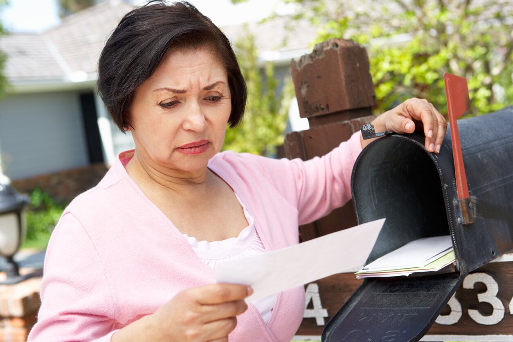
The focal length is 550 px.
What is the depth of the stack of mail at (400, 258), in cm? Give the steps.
Endpoints: (355, 272), (454, 255)
True size ≈ 30.1 cm
Size in pixels = √((454 − 355)² + (272 − 255)²) = 100 px
Depth = focal length × true size ÷ size in pixels = 550 × 30.1 ÷ 100 = 165.6 cm
